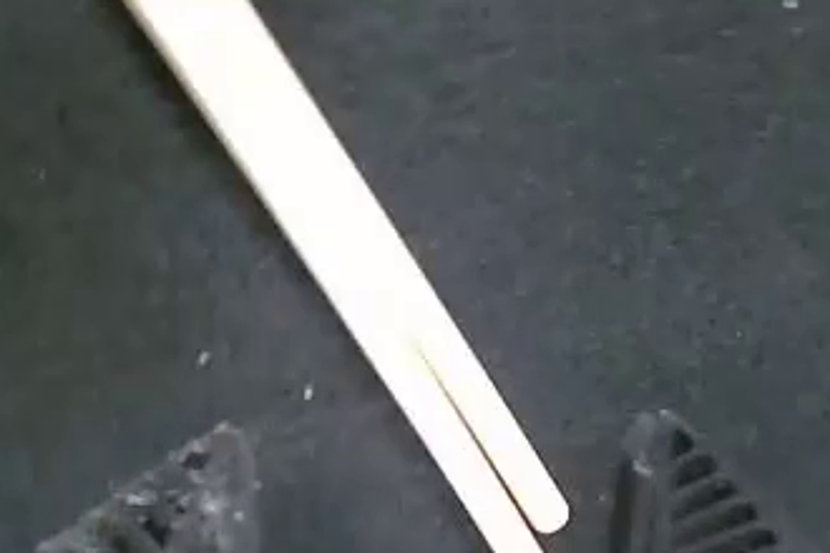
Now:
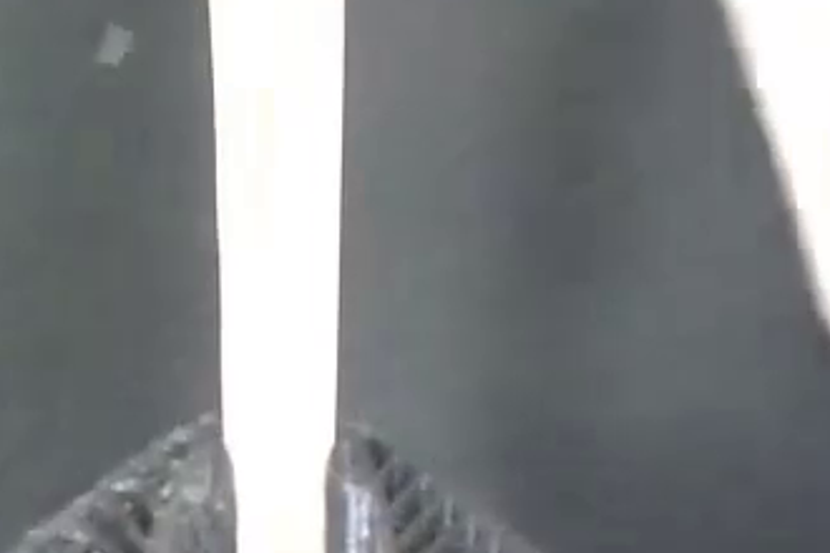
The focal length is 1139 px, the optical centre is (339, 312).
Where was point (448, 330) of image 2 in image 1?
[546, 301]
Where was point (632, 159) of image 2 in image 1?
[782, 117]
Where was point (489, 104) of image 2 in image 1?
[627, 21]
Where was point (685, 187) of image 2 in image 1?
out of view
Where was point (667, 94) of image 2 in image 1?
[829, 44]
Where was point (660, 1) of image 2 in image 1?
out of view
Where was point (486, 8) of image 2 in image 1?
out of view
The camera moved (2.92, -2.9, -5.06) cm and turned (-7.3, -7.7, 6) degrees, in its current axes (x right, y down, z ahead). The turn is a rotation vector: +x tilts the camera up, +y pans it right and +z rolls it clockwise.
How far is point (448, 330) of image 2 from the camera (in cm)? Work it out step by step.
Match in image 1: (546, 301)
Lens distortion: small
Without the rotation = (546, 301) rotated by (7.3, 7.7, -6) degrees = (702, 121)
Shift in x = 702 − 448 = 254 px
Pixels from centre = 702 − 339 = 363 px
Depth = (focal length × move right − pixels from centre × move ahead) / shift = (1139 × 2.92 − 363 × (-5.06)) / 254 = (3325.88 − (-1836.78)) / 254 = 5162.66 / 254 = 20.3 cm
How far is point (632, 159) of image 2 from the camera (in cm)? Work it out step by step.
Match in image 1: (782, 117)
Lens distortion: small
Without the rotation = (782, 117) rotated by (7.3, 7.7, -6) degrees = (955, -114)
Shift in x = 955 − 632 = 323 px
Pixels from centre = 955 − 339 = 616 px
Depth = (focal length × move right − pixels from centre × move ahead) / shift = (1139 × 2.92 − 616 × (-5.06)) / 323 = (3325.88 − (-3116.96)) / 323 = 6442.84 / 323 = 19.9 cm
